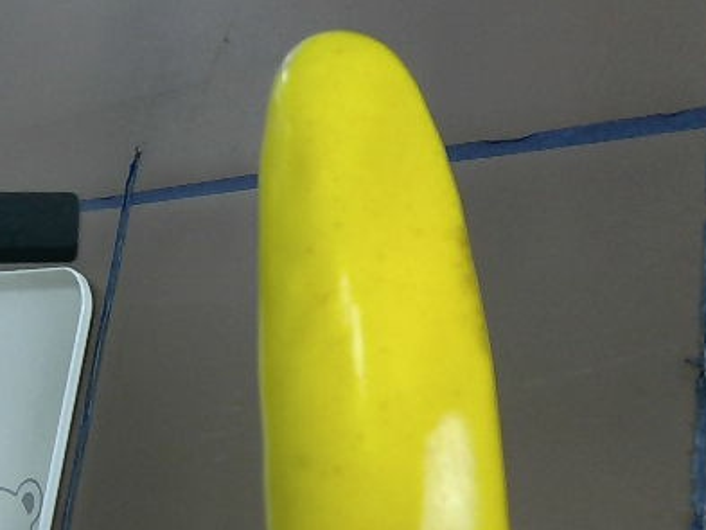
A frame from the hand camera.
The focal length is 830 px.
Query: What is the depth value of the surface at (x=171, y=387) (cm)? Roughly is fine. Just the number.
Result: 53
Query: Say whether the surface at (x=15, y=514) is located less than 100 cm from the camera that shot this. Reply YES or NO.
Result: YES
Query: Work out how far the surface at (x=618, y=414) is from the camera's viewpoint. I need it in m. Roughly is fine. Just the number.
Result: 0.36
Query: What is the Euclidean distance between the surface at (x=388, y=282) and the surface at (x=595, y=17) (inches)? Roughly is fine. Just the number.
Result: 14
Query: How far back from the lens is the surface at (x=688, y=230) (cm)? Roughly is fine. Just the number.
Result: 37
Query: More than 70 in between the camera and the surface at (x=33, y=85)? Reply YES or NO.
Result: NO
